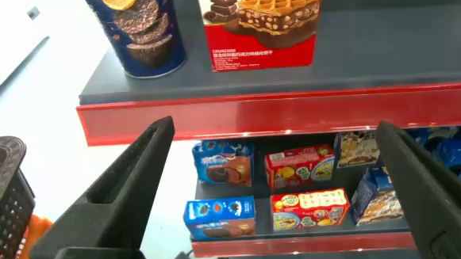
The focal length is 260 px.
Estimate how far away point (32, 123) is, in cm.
163.1
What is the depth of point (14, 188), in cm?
28.8
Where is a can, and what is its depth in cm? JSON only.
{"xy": [136, 17], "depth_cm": 21.4}
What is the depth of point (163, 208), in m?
1.159
